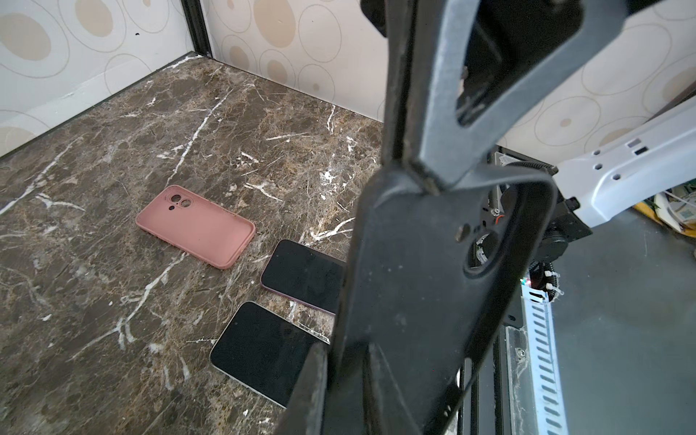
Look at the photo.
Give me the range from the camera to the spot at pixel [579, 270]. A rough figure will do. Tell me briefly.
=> Around 16 inches.
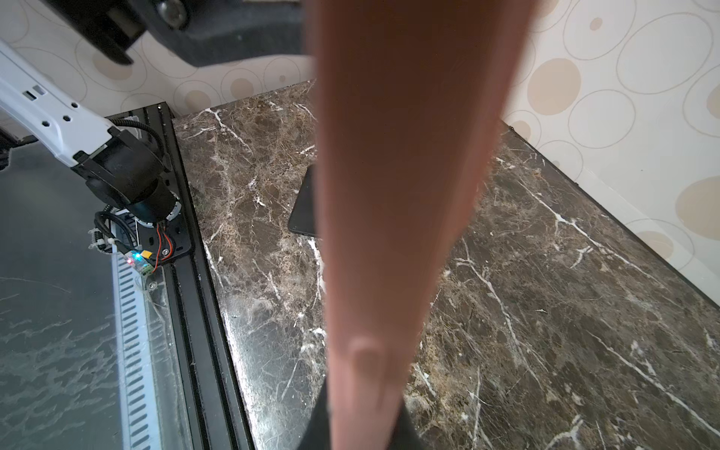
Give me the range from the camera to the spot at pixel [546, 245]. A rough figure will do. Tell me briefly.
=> Around 18 inches.
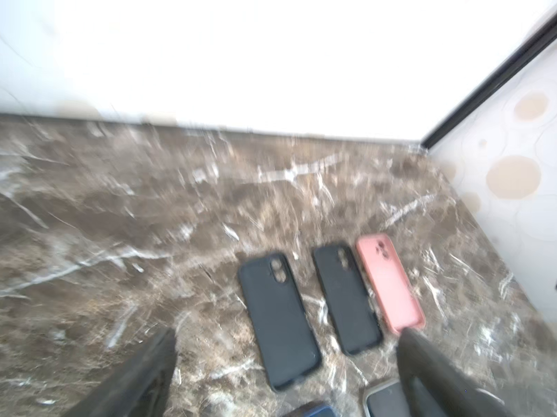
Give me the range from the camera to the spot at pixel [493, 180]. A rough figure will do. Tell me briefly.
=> Around 24 inches.
